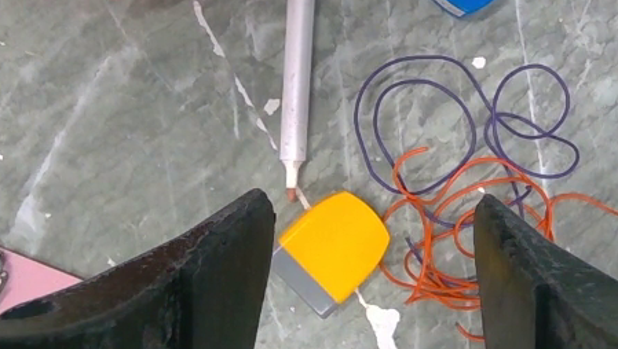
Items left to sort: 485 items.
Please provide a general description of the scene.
A grey, marbled surface holds a pale pen-like stick, a yellow and grey block-like object, and two cords, one purple and one orange. Parts of a blue object and a pink object are visible at the edges. Two dark gripper fingers extend into view from the bottom.
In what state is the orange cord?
Loose and tangled.
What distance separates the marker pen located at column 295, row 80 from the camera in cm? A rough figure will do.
29 centimetres
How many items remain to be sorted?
There are 485 items left to sort.
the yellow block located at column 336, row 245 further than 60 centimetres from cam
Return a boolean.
False
